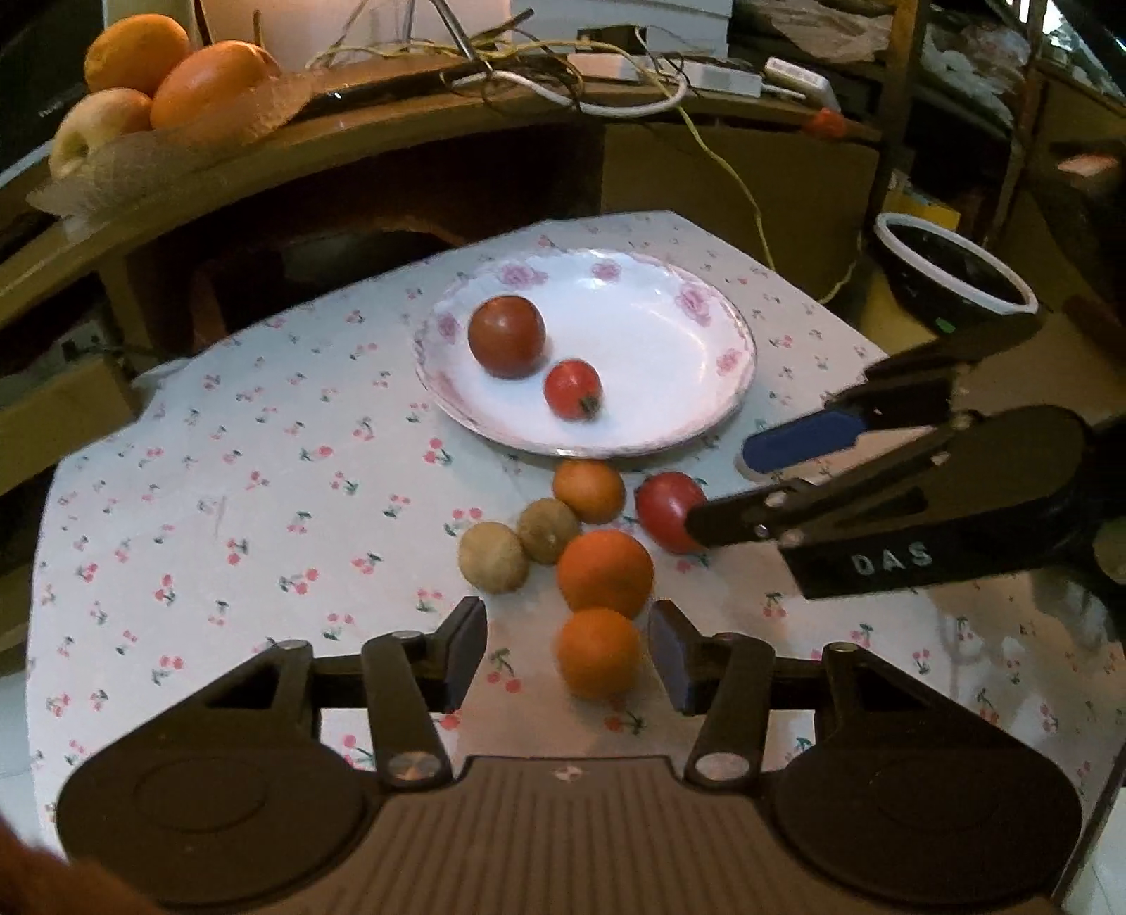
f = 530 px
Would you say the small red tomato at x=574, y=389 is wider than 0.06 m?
no
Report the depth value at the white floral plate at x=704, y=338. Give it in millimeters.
Roughly 291 mm.
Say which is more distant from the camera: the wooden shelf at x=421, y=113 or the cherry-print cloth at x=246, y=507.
The wooden shelf, I'd say.
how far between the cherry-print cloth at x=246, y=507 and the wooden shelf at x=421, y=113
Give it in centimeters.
I'd say 27.8 cm.
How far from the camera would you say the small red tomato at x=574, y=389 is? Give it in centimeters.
The depth is 24.4 cm.
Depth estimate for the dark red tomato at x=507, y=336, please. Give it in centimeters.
The dark red tomato at x=507, y=336 sits about 25.8 cm away.
